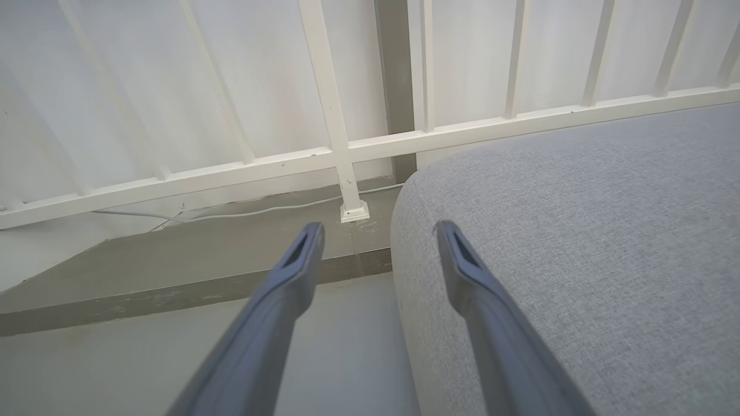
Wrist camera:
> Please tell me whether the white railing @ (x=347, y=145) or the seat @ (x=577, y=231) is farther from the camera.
The white railing
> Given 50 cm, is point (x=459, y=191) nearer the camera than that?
Yes
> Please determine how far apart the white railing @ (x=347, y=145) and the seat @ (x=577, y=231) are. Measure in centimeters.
49.1 cm
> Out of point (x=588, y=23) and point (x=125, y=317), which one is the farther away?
Point (x=588, y=23)
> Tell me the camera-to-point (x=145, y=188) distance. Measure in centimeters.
61.2 cm
